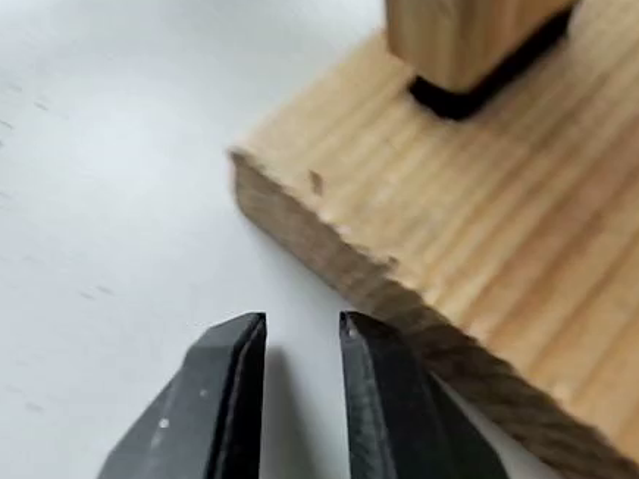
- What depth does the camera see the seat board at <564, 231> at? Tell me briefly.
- Maybe 9.1 centimetres.
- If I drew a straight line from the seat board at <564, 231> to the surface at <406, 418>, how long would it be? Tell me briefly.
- Looks like 5.5 centimetres.
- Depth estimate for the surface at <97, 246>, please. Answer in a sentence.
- The camera is 11.5 centimetres from the surface at <97, 246>.
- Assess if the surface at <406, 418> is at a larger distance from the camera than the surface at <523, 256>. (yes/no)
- No.
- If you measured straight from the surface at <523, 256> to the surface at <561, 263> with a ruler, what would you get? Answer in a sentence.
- They're about 0.7 centimetres apart.
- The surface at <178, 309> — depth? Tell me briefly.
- Around 10.7 centimetres.
